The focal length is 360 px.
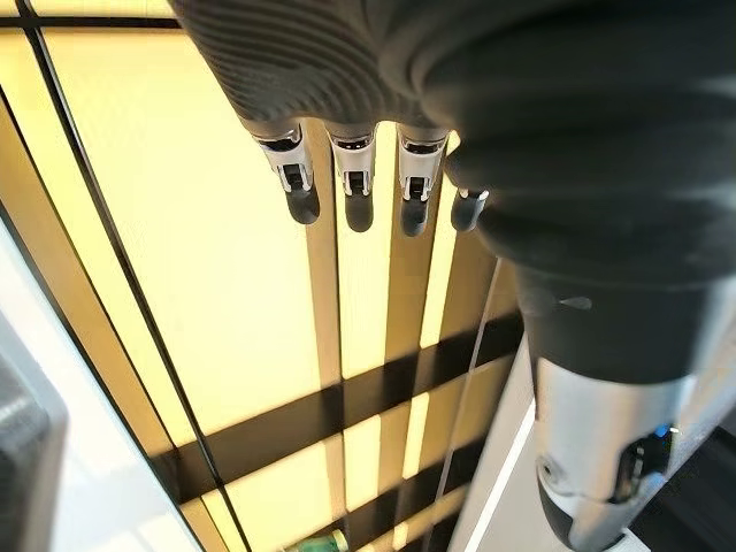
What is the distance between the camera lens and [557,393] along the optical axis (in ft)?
0.263

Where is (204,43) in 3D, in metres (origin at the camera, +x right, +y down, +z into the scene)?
(-0.032, -0.048, 0.068)

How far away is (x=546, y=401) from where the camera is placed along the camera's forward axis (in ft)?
0.275

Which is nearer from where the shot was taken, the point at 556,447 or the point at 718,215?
the point at 718,215

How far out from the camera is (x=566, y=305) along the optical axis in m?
0.067

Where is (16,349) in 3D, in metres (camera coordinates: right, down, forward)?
(-0.301, 0.044, 0.300)

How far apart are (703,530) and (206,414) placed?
2.603m

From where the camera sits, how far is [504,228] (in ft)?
0.219

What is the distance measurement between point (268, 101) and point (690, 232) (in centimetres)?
8.4

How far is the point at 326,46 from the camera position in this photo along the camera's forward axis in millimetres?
64

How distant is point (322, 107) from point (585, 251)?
0.064 metres

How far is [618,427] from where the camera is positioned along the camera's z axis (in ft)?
0.249

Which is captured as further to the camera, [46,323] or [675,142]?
[46,323]

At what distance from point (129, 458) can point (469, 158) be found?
642 millimetres

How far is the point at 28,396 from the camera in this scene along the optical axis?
1.022ft

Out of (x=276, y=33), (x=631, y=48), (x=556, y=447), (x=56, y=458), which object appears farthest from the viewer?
(x=56, y=458)

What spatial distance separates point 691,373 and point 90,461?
605mm

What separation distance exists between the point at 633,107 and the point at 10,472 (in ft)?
1.407

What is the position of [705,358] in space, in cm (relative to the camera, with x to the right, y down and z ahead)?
(6.1, 1.1, 6.6)

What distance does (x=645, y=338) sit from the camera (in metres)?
0.063

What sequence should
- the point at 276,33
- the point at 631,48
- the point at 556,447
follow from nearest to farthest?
the point at 631,48, the point at 276,33, the point at 556,447

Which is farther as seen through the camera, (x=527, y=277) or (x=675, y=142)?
(x=527, y=277)

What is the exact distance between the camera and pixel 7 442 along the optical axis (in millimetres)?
289
